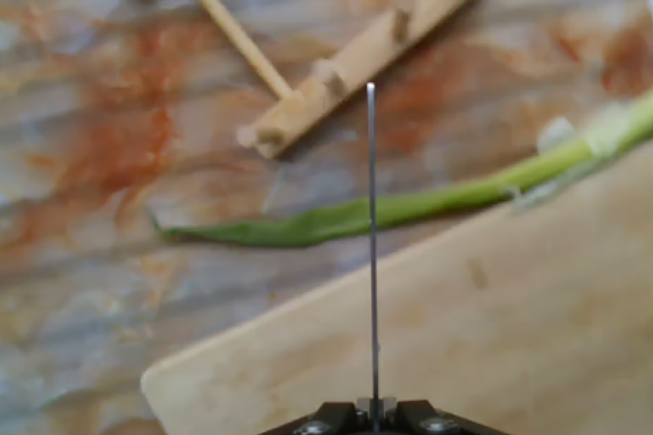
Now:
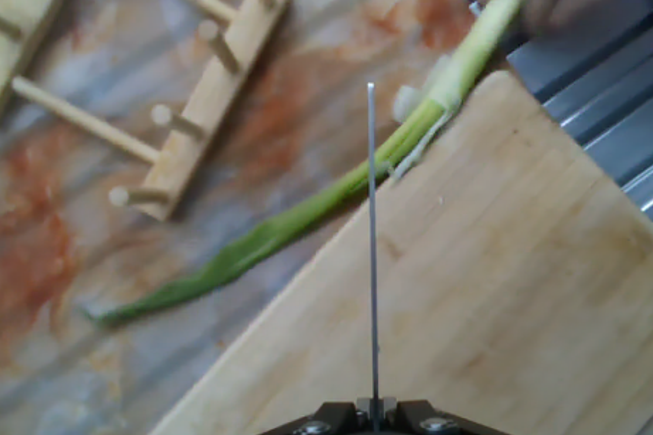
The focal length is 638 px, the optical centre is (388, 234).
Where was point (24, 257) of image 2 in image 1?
[119, 138]
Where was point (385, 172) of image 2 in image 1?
[506, 197]
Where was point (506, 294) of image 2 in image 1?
[573, 367]
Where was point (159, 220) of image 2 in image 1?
[265, 157]
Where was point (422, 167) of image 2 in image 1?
[548, 208]
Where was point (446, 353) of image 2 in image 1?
[489, 400]
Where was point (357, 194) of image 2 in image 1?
[466, 208]
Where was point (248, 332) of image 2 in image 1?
[306, 300]
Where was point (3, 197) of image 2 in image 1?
[120, 71]
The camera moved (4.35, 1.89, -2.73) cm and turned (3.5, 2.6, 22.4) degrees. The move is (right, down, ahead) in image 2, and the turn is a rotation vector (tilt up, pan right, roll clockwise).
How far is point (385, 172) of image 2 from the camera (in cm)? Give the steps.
Same point in image 1: (506, 197)
Lens distortion: small
Without the rotation = (506, 197) rotated by (-3.5, -2.6, -22.4) degrees = (461, 199)
Disparity in x = 461 - 385 = 76 px
Pixels from centre = 461 - 388 = 73 px
Depth = (focal length × move right - pixels from centre × move ahead) / disparity = (638 × 4.35 - 73 × (-2.73)) / 76 = (2775.3 - (-199.29)) / 76 = 2974.59 / 76 = 39.1 cm
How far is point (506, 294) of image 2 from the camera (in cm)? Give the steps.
Same point in image 1: (573, 367)
Lens distortion: small
Without the rotation = (573, 367) rotated by (-3.5, -2.6, -22.4) degrees = (588, 330)
Disparity in x = 588 - 506 = 82 px
Pixels from centre = 588 - 388 = 200 px
Depth = (focal length × move right - pixels from centre × move ahead) / disparity = (638 × 4.35 - 200 × (-2.73)) / 82 = (2775.3 - (-546)) / 82 = 3321.3 / 82 = 40.5 cm
